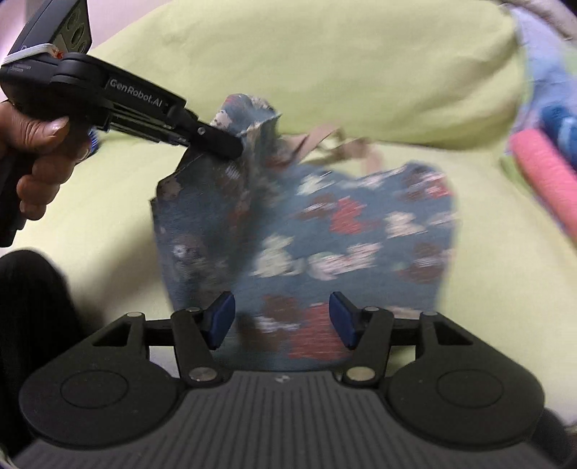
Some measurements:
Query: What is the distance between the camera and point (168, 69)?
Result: Around 572 mm.
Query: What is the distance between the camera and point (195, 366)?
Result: Around 60 mm.
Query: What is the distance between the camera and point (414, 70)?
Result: Around 436 mm.
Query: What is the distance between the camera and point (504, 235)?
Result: Around 326 mm.
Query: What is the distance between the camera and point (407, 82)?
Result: Around 456 mm.
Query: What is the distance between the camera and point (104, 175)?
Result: Around 609 mm.
